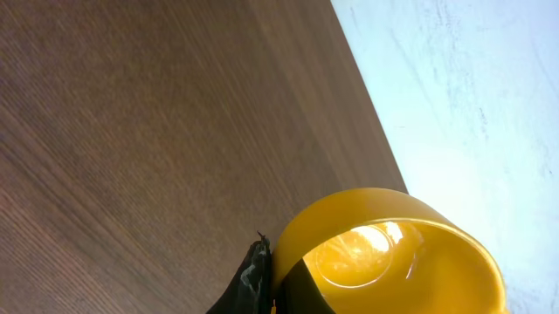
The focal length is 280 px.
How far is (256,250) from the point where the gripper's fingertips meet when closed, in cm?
1.4

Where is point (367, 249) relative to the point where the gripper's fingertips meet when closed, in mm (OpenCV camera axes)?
(32, -1, 6)

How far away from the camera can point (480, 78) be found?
13.94 inches

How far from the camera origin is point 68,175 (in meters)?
0.214

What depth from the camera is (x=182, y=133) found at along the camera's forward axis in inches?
10.69

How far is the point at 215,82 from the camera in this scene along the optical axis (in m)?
0.296

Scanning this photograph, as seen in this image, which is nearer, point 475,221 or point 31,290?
point 31,290

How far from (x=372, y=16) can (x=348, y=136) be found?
0.563 feet

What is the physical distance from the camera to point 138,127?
0.247 metres

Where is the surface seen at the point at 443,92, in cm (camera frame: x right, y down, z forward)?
(22.7, -9.1, 39.2)

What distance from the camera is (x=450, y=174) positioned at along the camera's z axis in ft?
1.504

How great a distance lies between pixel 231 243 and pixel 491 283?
0.799ft

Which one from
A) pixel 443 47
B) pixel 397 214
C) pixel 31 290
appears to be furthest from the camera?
pixel 443 47

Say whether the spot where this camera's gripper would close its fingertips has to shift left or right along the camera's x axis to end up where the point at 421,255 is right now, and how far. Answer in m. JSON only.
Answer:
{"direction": "right", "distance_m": 0.052}

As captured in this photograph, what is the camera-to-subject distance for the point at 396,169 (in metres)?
0.511

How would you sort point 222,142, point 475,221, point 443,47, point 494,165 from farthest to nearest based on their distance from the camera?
point 475,221
point 494,165
point 443,47
point 222,142

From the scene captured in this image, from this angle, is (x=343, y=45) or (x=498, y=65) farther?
(x=343, y=45)

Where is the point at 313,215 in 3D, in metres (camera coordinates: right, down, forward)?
(0.010, 0.018, 0.087)

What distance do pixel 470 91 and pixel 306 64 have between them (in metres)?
0.219

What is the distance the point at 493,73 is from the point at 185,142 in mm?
369

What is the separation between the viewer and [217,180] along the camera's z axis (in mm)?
292

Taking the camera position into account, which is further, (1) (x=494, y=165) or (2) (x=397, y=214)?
(1) (x=494, y=165)

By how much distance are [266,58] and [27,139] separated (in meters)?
0.241

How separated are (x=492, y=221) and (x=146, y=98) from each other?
532 millimetres

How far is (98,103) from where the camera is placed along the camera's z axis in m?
0.229

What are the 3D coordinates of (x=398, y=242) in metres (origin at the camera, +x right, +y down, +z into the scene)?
(0.042, 0.030, 0.101)

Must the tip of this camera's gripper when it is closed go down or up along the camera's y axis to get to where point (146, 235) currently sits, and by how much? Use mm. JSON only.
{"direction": "down", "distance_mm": 35}
